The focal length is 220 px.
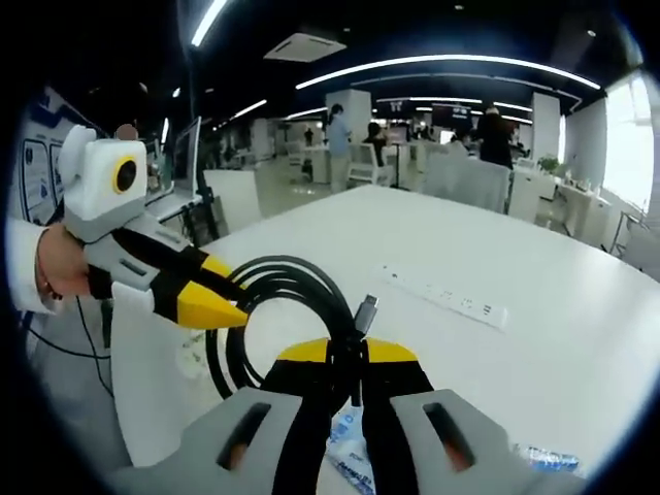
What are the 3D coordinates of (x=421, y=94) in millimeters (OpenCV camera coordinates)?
(1907, -3507, 4146)

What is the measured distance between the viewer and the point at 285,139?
5.053 metres

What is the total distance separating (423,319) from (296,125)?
569.0cm

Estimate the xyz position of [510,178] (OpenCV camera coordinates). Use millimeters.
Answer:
(2105, -763, 2040)

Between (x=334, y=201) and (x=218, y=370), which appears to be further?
(x=334, y=201)

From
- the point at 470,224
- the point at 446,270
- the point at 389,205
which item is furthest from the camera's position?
the point at 389,205

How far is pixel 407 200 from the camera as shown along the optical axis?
0.863 meters

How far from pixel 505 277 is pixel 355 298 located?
1.105 feet

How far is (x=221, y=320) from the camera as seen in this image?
4.51 inches

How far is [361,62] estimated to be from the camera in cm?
321.8

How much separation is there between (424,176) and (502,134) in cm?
160.8

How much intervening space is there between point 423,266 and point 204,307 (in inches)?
16.82

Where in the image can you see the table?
[536, 278]

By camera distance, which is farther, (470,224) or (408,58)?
(408,58)

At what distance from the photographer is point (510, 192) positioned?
6.894ft

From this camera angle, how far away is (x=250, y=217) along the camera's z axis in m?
2.062

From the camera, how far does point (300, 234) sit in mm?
623

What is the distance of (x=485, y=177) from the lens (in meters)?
0.863
